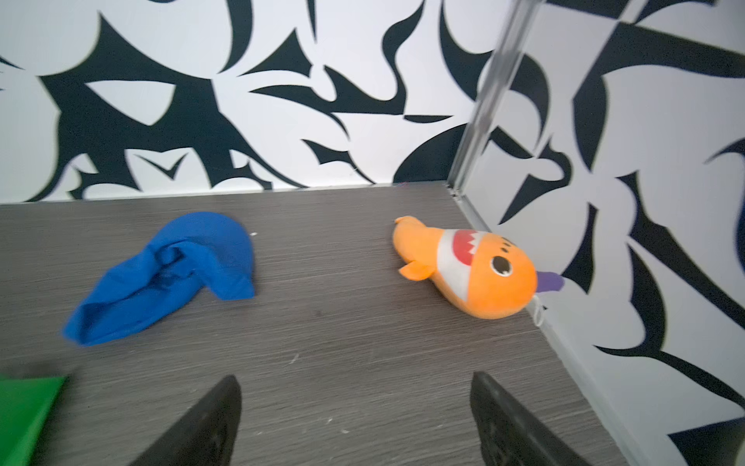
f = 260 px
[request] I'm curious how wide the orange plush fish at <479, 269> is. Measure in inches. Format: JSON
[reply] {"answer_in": 3.7}
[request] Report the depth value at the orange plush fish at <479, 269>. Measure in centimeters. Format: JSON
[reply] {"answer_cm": 30.1}
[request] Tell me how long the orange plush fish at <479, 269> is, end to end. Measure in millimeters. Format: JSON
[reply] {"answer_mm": 204}
